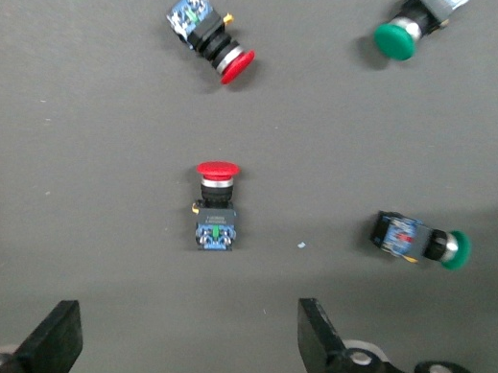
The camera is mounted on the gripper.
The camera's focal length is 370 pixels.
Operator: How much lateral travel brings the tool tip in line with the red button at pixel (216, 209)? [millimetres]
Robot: Best guess: 12 millimetres to the right.
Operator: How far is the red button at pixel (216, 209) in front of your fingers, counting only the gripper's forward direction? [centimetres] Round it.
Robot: Estimated 17 centimetres.
